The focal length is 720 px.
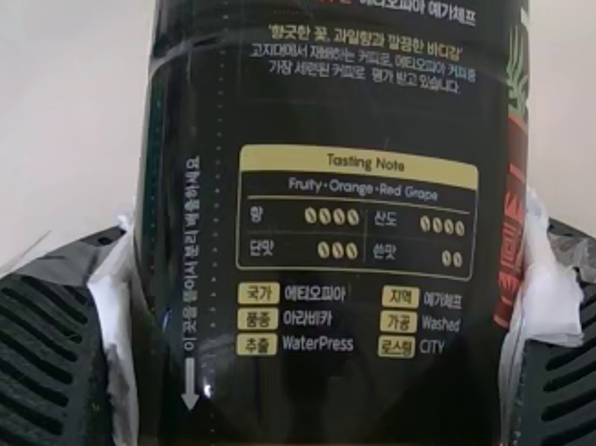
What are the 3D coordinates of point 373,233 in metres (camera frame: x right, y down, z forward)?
(0.010, 0.001, 0.092)

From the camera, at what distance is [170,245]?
0.321 feet

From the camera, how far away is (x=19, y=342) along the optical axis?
0.299 feet

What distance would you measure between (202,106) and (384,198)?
2.7 centimetres

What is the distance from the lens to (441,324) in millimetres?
93

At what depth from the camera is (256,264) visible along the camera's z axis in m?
0.092

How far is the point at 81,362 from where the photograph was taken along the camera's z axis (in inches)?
3.51

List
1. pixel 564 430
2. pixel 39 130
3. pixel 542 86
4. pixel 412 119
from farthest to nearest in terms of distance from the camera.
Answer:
pixel 39 130 → pixel 542 86 → pixel 412 119 → pixel 564 430

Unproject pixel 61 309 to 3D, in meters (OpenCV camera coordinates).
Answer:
(-0.031, 0.011, 0.098)

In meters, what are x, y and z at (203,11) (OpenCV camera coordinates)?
(-0.012, -0.028, 0.099)

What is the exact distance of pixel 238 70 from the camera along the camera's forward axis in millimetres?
96

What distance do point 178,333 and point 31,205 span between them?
8.87 inches

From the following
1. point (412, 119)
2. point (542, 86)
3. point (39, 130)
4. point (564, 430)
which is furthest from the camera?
point (39, 130)

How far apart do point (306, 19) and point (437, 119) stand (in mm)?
22

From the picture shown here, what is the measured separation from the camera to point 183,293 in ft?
0.314

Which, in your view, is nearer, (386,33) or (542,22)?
(386,33)

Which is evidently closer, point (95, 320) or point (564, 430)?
point (564, 430)

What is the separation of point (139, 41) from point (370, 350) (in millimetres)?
258

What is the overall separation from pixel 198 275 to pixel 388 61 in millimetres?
37

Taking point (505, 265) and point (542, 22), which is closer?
point (505, 265)

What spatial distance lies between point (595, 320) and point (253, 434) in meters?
0.046

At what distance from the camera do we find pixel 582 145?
216mm

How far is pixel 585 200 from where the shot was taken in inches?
8.23
